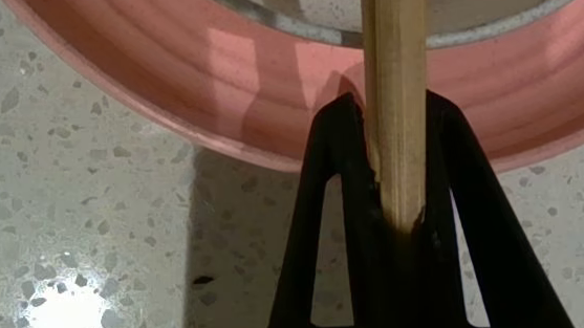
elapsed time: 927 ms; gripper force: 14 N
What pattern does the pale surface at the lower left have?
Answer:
scattered grey speckles
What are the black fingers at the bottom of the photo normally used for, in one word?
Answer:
gripping
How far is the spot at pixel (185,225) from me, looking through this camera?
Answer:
Somewhere near 0.16 metres.
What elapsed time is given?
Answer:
927 ms
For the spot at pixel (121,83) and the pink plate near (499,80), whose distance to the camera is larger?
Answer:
I think the pink plate near (499,80).
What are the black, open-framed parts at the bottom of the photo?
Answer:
gripper fingers
